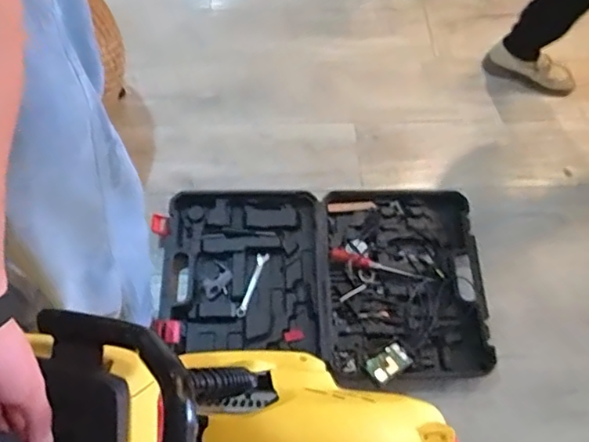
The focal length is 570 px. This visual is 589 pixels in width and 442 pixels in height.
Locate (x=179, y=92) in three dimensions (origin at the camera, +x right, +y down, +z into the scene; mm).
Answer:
(-299, -334, 1497)

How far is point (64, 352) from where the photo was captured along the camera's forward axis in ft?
1.687

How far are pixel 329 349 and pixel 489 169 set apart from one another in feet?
1.954

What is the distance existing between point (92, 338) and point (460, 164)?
1085 millimetres

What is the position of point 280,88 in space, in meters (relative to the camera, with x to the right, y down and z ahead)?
(-0.038, -0.351, 1.521)

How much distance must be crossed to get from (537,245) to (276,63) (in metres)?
0.818

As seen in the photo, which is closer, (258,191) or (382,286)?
(382,286)

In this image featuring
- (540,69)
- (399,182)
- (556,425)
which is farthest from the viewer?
(540,69)

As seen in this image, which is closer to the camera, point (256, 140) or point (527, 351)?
point (527, 351)

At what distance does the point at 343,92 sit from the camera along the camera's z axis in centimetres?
148.6

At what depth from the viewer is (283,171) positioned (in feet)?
4.457

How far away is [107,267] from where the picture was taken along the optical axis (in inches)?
28.08

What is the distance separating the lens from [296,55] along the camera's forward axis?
5.187 ft

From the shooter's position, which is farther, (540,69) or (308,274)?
(540,69)

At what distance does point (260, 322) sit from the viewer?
1.166 m

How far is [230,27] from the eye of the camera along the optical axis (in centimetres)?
164.4

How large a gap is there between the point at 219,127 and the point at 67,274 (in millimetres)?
846

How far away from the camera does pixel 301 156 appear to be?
1.383 m

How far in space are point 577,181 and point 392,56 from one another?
0.555m

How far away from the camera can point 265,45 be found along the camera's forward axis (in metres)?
1.609

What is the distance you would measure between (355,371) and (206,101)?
0.794 m

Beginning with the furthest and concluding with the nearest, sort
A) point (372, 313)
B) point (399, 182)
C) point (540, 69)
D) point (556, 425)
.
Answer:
point (540, 69) > point (399, 182) > point (372, 313) > point (556, 425)

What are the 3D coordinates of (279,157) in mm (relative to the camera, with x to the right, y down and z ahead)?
(-37, -155, 1397)
